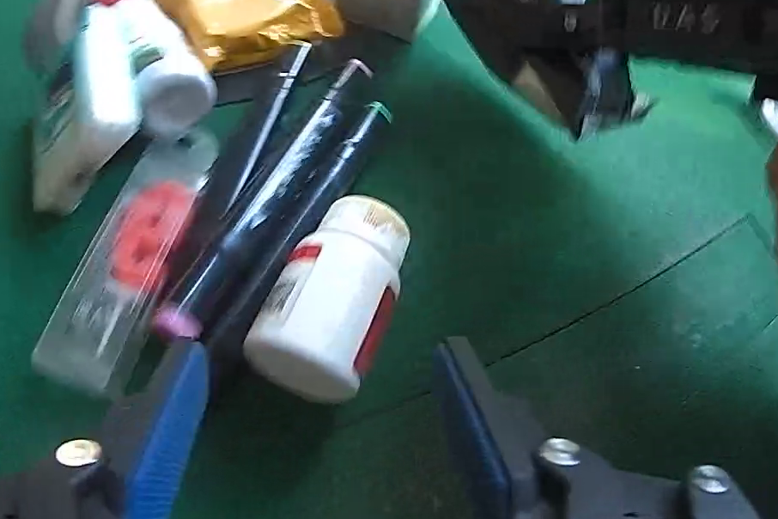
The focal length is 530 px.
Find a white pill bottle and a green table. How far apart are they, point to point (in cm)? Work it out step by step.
White pill bottle: pixel (330, 300), depth: about 13.7 cm
Green table: pixel (579, 304), depth: about 17.7 cm
Difference in the image plane: about 9.4 cm
Depth difference = 17.7 - 13.7 = 4.0 cm
Total distance = sqrt(difference in the image plane^2 + depth difference^2) = sqrt(9.4^2 + 4.0^2) = 10.2 cm
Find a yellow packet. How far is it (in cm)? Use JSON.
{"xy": [250, 12], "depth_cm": 23.4}
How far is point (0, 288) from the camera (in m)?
0.18
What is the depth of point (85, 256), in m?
0.17
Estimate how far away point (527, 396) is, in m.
0.16
